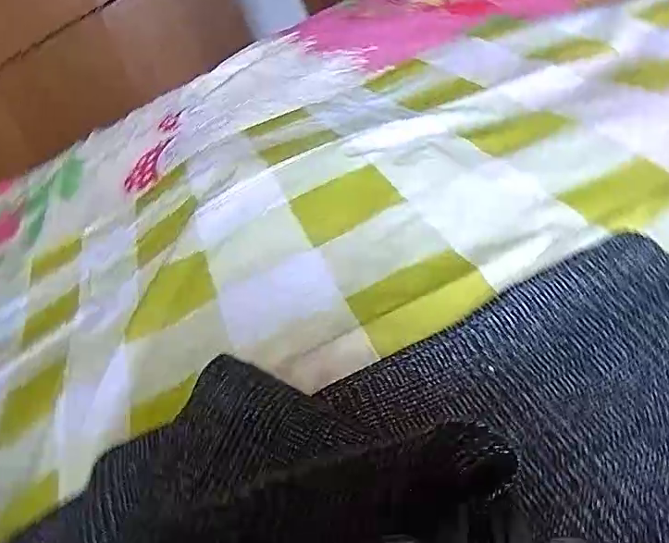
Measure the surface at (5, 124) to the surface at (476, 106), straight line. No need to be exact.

81 inches.

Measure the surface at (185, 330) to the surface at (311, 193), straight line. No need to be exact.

5 inches.

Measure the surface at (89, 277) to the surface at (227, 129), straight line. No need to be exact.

8 inches.

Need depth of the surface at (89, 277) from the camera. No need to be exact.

20 inches.

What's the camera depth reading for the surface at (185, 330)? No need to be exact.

13 inches.

